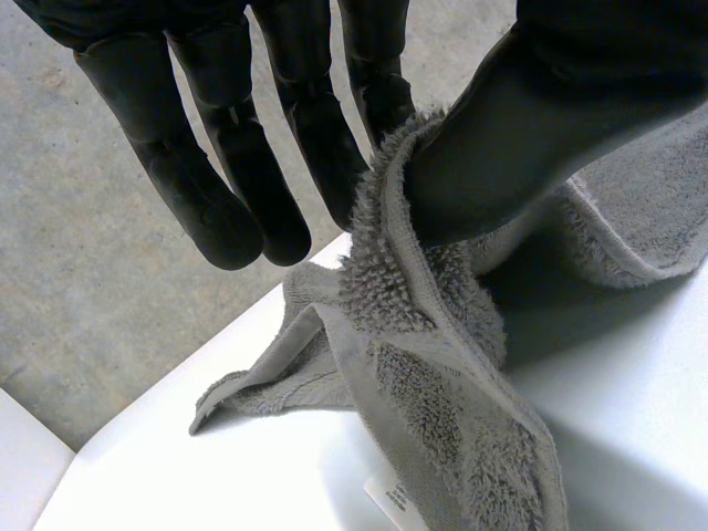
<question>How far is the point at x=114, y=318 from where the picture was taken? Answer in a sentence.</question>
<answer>In this image, the depth of the point at x=114, y=318 is roughly 63.0 cm.</answer>
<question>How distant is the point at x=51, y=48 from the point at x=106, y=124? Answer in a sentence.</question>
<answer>The estimated distance from the point at x=51, y=48 to the point at x=106, y=124 is 11.2 cm.</answer>
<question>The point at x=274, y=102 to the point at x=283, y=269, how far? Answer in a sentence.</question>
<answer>Taking depth into account, the point at x=274, y=102 and the point at x=283, y=269 are 26.1 cm apart.</answer>
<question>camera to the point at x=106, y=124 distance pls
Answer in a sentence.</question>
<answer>The point at x=106, y=124 has a depth from the camera of 60.3 cm.</answer>
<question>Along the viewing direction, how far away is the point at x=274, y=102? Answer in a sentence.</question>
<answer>The point at x=274, y=102 is at a depth of 67.3 cm.</answer>
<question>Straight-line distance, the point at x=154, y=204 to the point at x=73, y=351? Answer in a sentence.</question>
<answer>The Euclidean distance from the point at x=154, y=204 to the point at x=73, y=351 measures 24.0 cm.</answer>
